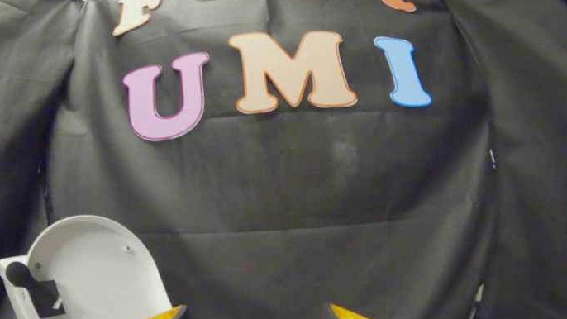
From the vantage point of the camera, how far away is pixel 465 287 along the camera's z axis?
0.690 metres

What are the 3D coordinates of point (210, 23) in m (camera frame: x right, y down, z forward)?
(-0.226, -0.540, 0.786)

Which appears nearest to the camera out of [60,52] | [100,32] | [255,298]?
[255,298]

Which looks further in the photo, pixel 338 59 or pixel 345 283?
pixel 338 59

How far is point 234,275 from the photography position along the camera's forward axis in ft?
2.225

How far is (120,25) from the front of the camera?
0.815m

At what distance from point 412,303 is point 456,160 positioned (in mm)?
555

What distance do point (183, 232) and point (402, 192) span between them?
0.659m

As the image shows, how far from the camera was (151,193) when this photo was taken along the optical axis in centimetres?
72.3

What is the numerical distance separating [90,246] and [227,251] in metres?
0.383

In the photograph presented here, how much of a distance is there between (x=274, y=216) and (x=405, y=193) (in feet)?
1.319

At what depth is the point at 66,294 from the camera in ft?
1.002

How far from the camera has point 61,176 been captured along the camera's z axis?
2.310 feet

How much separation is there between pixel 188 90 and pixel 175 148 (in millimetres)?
206

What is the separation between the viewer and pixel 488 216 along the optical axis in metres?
0.754

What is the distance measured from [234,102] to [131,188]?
0.425 m

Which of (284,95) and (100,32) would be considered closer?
(284,95)

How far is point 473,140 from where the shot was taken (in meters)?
0.808

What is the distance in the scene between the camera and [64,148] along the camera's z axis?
732mm

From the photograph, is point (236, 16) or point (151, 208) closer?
point (151, 208)

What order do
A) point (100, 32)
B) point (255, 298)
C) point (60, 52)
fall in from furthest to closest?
point (100, 32) → point (60, 52) → point (255, 298)

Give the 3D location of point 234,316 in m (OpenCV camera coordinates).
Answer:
(-0.137, 0.514, 0.648)

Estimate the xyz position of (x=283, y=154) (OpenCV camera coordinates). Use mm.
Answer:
(-1, -18, 744)
